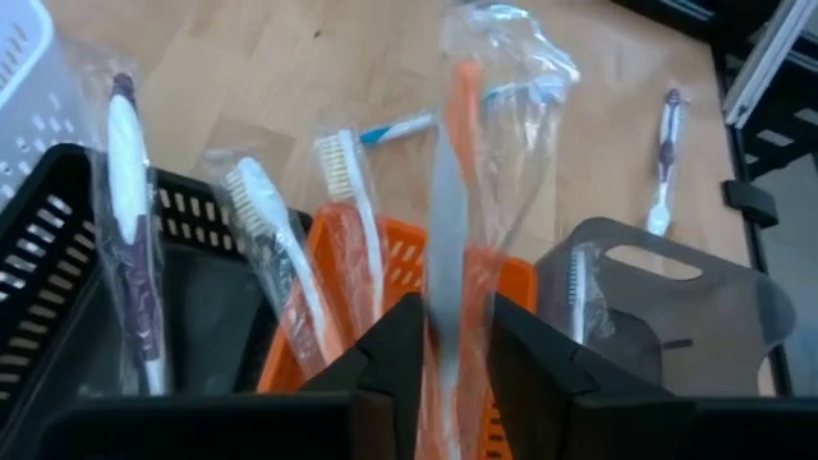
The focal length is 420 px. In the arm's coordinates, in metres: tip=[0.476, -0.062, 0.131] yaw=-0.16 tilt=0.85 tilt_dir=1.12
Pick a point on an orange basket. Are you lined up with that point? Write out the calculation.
Orange basket: pixel (283, 377)
Where the gripper would land if lowered vertically: (450, 306)
Offset right in the picture ≈ -0.039 m
Offset up in the picture ≈ -0.010 m
Picture right, in the arm's axes = (cos(yaw), sin(yaw)) = (cos(-0.16), sin(-0.16)) = (0.987, -0.159)
Picture up, in the arm's axes = (-sin(yaw), cos(yaw)) = (0.159, 0.987)
Move = offset right × picture right + offset up × picture up = -0.039 × (0.987, -0.159) + (-0.010) × (0.159, 0.987) = (-0.040, -0.004) m
Goal = tip + move = (0.476, -0.062) + (-0.040, -0.004) = (0.436, -0.066) m
Distance to move = √((-0.040)² + (-0.004)²) = 0.040 m
Lined up (within 0.02 m)? 0.040 ≥ 0.02, so no
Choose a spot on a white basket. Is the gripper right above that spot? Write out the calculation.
White basket: pixel (41, 120)
Where the gripper would land if lowered vertically: (450, 306)
Offset right in the picture ≈ -0.141 m
Offset up in the picture ≈ 0.078 m
Picture right, in the arm's axes = (cos(yaw), sin(yaw)) = (cos(-0.16), sin(-0.16)) = (0.987, -0.159)
Picture up, in the arm's axes = (-sin(yaw), cos(yaw)) = (0.159, 0.987)
Move = offset right × picture right + offset up × picture up = -0.141 × (0.987, -0.159) + 0.078 × (0.159, 0.987) = (-0.127, 0.099) m
Goal = tip + move = (0.476, -0.062) + (-0.127, 0.099) = (0.349, 0.037) m
Distance to move = √((-0.127)² + 0.099²) = 0.161 m
Lined up (within 0.02 m)? 0.161 ≥ 0.02, so no
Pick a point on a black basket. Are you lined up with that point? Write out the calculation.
Black basket: pixel (58, 318)
Where the gripper would land if lowered vertically: (450, 306)
Offset right in the picture ≈ -0.140 m
Offset up in the picture ≈ 0.016 m (measured parallel to the ground, though from here the point appears below the landing spot)
Picture right, in the arm's axes = (cos(yaw), sin(yaw)) = (cos(-0.16), sin(-0.16)) = (0.987, -0.159)
Picture up, in the arm's axes = (-sin(yaw), cos(yaw)) = (0.159, 0.987)
Move = offset right × picture right + offset up × picture up = -0.140 × (0.987, -0.159) + 0.016 × (0.159, 0.987) = (-0.136, 0.038) m
Goal = tip + move = (0.476, -0.062) + (-0.136, 0.038) = (0.340, -0.024) m
Distance to move = √((-0.136)² + 0.038²) = 0.141 m
Lined up (within 0.02 m)? 0.141 ≥ 0.02, so no
